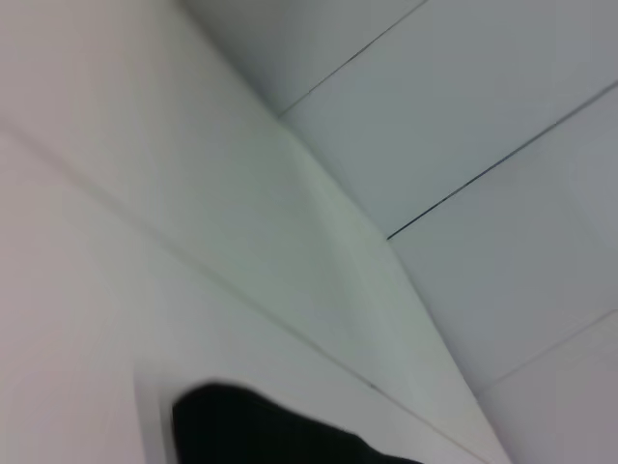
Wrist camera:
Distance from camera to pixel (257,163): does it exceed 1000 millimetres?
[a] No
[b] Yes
[a]
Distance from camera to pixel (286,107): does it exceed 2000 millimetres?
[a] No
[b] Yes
[a]
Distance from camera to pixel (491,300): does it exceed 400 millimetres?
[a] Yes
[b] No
[a]
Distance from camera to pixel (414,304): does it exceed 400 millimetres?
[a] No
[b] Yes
[b]
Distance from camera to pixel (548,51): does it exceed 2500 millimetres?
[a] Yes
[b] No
[b]
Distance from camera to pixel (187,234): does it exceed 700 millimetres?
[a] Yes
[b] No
[b]
